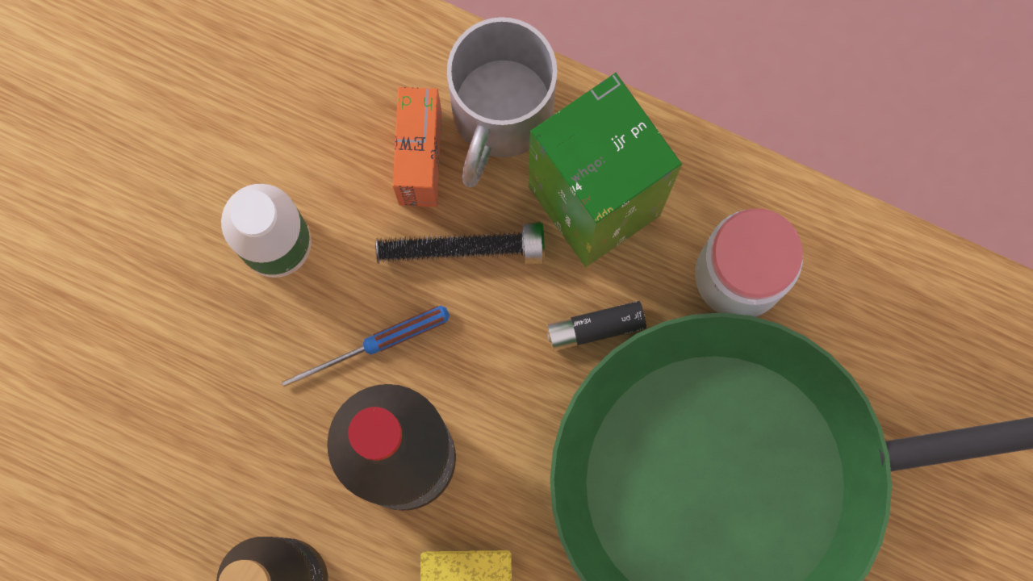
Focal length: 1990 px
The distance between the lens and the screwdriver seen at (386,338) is 1.44 metres.
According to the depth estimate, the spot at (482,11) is 2.23 metres from the camera.
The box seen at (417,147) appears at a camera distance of 1.39 metres.
